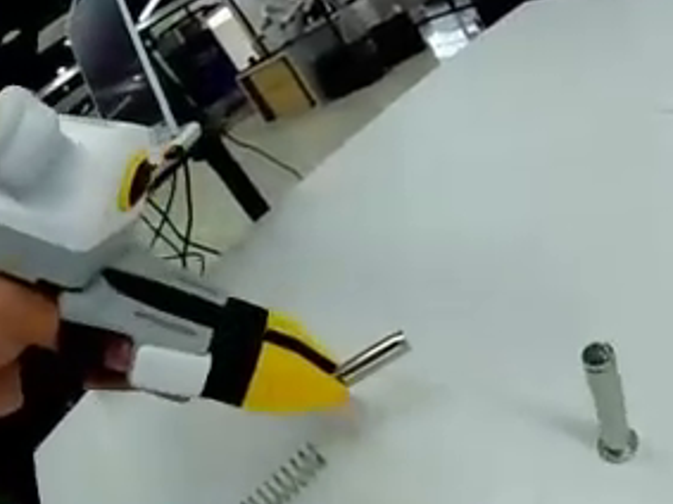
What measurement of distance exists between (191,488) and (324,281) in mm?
197

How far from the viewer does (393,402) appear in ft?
0.854

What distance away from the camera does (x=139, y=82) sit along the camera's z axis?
0.494 meters

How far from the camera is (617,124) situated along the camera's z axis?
36.7 cm

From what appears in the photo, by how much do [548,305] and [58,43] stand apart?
6334 mm

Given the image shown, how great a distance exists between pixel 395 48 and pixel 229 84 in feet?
6.652

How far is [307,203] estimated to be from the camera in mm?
591

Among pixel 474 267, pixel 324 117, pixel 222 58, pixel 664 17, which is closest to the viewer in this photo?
pixel 474 267

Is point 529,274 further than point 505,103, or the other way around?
point 505,103

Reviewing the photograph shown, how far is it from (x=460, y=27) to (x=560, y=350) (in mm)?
5266

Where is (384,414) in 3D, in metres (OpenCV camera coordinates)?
(0.026, 0.086, 0.257)

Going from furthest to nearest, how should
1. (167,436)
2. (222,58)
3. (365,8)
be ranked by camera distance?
(222,58)
(365,8)
(167,436)

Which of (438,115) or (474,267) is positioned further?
(438,115)

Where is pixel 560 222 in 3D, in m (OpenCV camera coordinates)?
(0.146, -0.022, 0.308)

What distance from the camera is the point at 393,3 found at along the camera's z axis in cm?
507.3

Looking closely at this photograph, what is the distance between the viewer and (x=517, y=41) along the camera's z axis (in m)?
0.727

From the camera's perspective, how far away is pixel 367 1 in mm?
5011

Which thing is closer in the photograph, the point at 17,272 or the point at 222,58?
the point at 17,272

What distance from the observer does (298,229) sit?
0.539 m

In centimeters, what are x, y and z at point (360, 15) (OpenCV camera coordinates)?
(25.9, -255.5, 499.9)

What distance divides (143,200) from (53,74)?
6.493 metres

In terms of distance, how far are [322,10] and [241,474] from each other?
215.68 inches

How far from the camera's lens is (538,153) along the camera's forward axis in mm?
396
